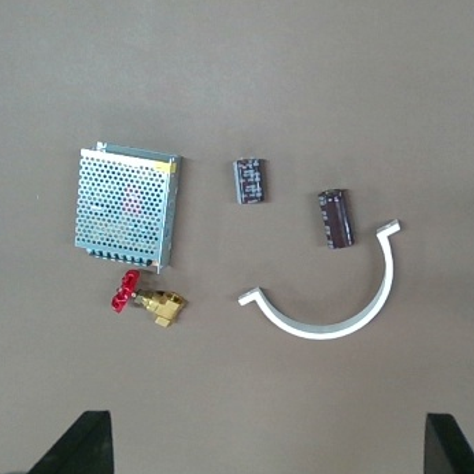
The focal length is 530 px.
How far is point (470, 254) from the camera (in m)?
0.59
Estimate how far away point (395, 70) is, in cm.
56.1
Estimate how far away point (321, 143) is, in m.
0.58
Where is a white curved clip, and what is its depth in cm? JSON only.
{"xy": [319, 332], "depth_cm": 61.0}
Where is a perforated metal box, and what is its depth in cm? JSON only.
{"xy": [128, 186], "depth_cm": 57.1}
